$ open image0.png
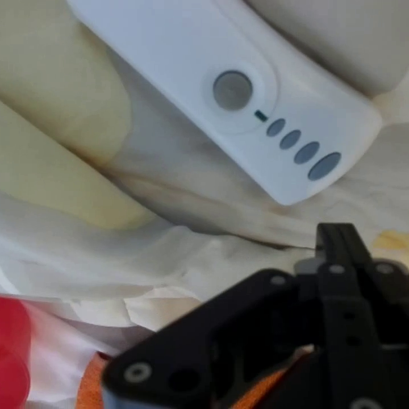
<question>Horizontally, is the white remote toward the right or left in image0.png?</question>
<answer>right</answer>
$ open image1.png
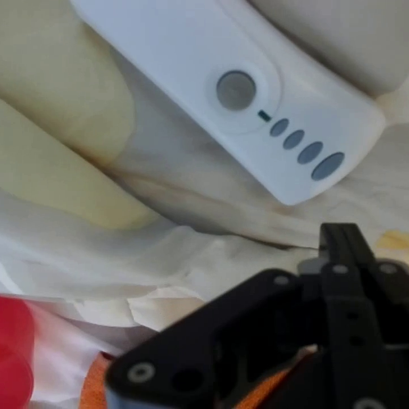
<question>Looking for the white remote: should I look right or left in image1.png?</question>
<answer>right</answer>
